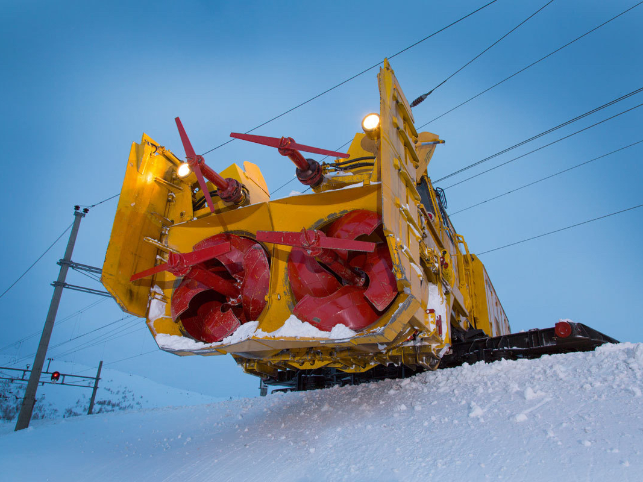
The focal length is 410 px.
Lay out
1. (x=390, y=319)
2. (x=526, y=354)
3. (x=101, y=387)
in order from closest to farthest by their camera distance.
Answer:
(x=390, y=319) < (x=526, y=354) < (x=101, y=387)

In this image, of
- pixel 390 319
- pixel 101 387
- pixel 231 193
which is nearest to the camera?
pixel 390 319

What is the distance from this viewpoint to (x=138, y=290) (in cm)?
487

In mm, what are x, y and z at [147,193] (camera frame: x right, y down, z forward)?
(-2093, -579, 5038)

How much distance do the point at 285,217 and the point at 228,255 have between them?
820 millimetres

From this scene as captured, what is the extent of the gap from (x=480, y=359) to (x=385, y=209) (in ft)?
12.8

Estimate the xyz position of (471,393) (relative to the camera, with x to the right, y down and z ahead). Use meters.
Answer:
(1.69, 1.72, 4.62)

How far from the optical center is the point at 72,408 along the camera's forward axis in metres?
25.0

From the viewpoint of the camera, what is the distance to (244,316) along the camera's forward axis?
479 centimetres

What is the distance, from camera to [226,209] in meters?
4.94

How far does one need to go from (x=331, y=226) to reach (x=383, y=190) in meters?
0.97

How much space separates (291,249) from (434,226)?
6.98 ft

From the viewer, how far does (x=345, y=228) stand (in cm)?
394

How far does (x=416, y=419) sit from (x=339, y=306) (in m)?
1.48

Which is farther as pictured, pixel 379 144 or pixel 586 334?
pixel 586 334

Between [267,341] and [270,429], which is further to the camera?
[270,429]

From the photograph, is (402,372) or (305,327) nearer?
(305,327)

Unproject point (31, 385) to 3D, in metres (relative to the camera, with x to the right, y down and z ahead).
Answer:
(-7.33, 3.65, 10.63)

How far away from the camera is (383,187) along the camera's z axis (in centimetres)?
333

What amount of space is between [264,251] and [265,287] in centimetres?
40

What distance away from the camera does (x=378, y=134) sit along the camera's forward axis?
3.72m

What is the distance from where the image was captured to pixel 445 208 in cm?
746

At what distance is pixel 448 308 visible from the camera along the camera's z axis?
483 cm
